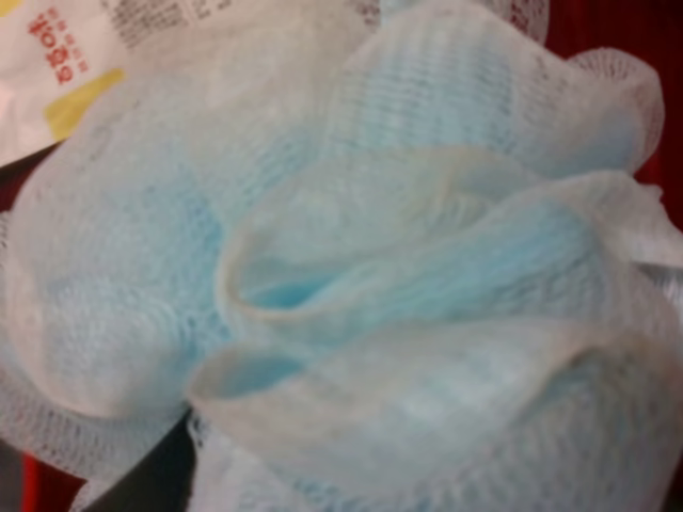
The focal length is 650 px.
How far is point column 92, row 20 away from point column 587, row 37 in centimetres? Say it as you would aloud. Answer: Eighteen centimetres
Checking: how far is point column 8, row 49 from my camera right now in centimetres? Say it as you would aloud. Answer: Twenty-six centimetres
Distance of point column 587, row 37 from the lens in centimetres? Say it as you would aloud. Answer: Twenty-three centimetres
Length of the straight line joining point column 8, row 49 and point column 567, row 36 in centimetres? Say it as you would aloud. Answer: Twenty-one centimetres
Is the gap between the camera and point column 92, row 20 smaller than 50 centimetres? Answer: Yes
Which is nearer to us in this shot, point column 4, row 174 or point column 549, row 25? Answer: Point column 549, row 25
